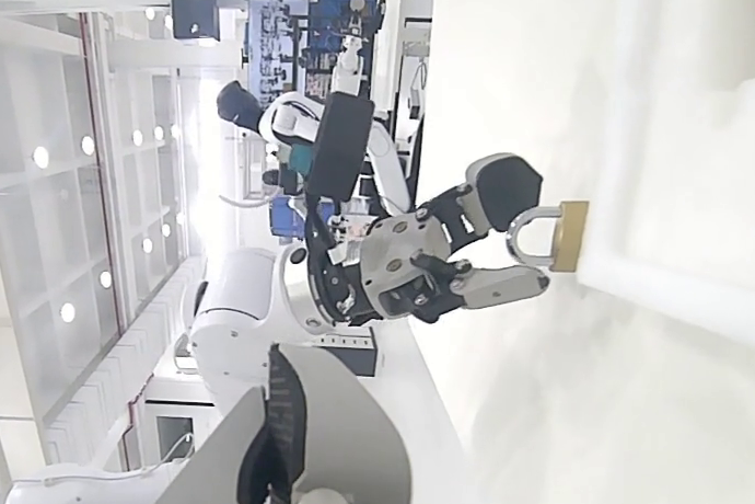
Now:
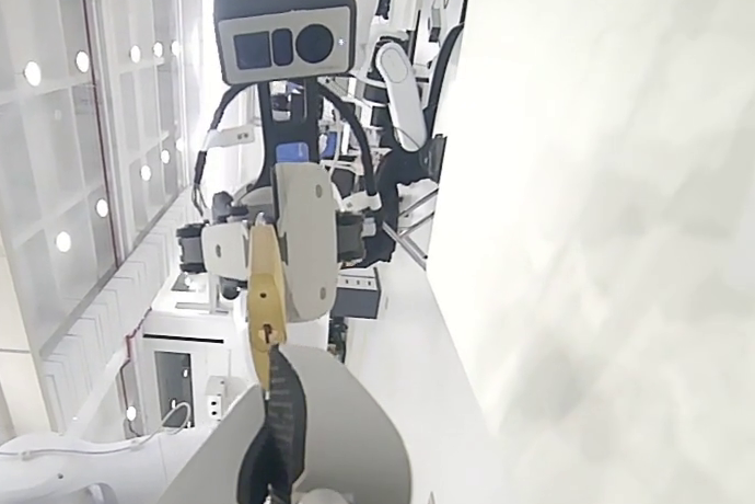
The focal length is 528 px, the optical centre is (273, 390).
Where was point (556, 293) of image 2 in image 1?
[504, 316]
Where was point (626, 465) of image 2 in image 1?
[562, 445]
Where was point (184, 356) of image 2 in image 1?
[186, 421]
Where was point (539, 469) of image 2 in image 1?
[503, 468]
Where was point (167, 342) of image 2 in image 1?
[170, 407]
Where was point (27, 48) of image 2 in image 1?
[36, 134]
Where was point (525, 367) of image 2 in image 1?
[487, 383]
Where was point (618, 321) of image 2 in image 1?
[548, 330]
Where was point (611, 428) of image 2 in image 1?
[549, 418]
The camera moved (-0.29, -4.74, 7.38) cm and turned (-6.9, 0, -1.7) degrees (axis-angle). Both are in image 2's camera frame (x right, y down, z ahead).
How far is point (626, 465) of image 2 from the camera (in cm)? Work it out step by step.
In image 1: (562, 445)
Lens distortion: too large to triangulate
Estimated depth ~ 32.9 cm
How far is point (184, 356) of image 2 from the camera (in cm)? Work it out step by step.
In image 1: (186, 421)
Lens distortion: small
Without the rotation = (186, 421) rotated by (6.9, 0, 1.7) degrees = (186, 355)
Shift in x = 186 - 184 = 2 px, too small to triangulate
Estimated depth ~ 629.5 cm
